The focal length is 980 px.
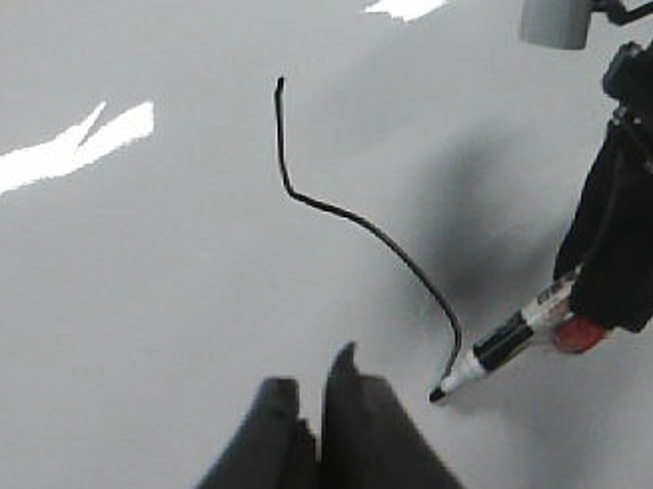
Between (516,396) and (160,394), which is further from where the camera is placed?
(516,396)

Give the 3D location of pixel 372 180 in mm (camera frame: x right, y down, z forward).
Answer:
(21, -29, 437)

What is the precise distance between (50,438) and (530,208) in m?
0.242

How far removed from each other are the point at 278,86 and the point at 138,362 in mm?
130

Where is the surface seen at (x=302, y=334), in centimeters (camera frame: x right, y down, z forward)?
(-1.0, 3.8, 41.8)

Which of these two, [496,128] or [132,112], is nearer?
[132,112]

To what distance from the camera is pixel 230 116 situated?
0.409m

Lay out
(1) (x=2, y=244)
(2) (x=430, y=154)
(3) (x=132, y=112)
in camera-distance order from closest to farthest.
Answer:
(1) (x=2, y=244) → (3) (x=132, y=112) → (2) (x=430, y=154)

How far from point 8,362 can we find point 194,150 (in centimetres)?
11.0

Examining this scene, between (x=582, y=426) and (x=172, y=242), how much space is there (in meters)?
0.219

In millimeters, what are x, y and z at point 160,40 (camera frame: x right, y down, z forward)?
(-67, -83, 398)

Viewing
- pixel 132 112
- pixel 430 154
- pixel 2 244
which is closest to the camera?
pixel 2 244

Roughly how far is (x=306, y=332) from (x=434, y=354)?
0.064m

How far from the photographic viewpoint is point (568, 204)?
1.572 ft

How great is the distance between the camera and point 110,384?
1.249 feet

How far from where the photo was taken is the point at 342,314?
426 mm

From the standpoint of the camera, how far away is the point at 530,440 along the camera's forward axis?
461 millimetres

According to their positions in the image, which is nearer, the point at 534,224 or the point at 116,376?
the point at 116,376

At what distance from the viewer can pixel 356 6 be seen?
17.22 inches

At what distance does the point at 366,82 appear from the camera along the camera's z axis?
438 millimetres

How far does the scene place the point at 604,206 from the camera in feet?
1.300

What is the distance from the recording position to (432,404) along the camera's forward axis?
44.2 centimetres

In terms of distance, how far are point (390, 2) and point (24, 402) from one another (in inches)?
9.20
